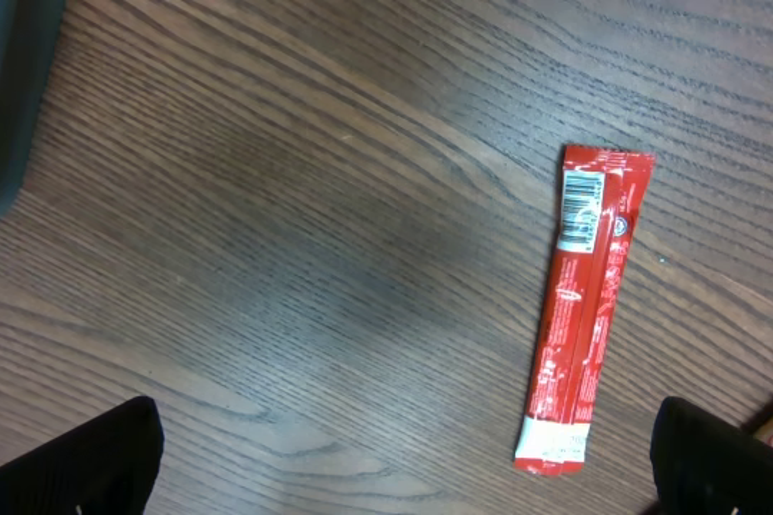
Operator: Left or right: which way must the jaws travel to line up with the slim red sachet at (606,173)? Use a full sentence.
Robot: In this image, the slim red sachet at (606,173) sits on the gripper's right.
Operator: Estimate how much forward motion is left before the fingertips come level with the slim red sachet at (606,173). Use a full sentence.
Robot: To be level with the slim red sachet at (606,173), the gripper must still advance 113 millimetres.
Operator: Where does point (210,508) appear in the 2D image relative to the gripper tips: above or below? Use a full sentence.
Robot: In the 2D image, point (210,508) is below the gripper tips.
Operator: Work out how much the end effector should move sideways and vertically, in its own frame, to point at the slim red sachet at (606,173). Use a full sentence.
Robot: To line the gripper up with the slim red sachet at (606,173) in its own frame, it should move 84 millimetres to the right and 21 millimetres up.
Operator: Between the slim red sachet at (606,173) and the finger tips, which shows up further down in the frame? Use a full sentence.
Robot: The finger tips are further down in the frame.
